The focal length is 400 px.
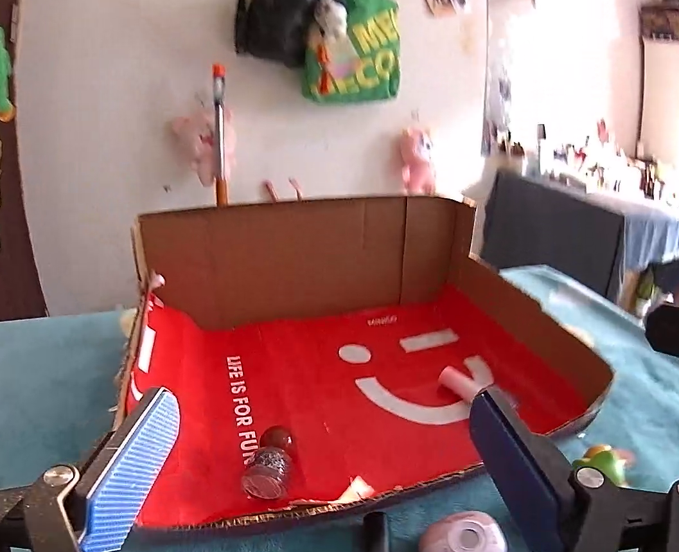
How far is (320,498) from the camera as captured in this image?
230 mm

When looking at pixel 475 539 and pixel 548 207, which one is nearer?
pixel 475 539

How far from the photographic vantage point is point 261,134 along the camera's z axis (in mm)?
1229

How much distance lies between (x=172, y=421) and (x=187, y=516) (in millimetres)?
149

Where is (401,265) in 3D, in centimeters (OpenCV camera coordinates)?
(7.2, -1.3, 45.8)

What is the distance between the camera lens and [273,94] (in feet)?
3.90

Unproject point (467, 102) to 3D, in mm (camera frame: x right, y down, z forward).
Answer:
(515, -692, 1422)

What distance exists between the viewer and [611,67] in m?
1.59

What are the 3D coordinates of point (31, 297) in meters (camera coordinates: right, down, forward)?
(-1.054, 0.067, 1.058)

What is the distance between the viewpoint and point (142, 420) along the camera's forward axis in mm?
88

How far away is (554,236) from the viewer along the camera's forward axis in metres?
1.30

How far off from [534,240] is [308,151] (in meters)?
0.91

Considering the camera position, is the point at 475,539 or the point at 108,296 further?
the point at 108,296

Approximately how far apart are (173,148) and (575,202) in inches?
53.43

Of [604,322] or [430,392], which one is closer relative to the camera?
[430,392]

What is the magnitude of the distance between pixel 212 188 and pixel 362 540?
1214 mm

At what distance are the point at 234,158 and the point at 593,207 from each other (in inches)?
47.43

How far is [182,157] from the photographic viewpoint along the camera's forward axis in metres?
1.17

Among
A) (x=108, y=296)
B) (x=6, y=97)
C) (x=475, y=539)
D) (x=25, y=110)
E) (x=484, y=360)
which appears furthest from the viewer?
(x=108, y=296)

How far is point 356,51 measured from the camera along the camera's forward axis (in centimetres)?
105.4

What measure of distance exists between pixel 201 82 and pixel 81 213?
59.1 cm

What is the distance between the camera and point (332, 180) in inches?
54.01

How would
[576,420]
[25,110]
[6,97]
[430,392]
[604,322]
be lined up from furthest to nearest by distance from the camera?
[25,110]
[6,97]
[604,322]
[430,392]
[576,420]
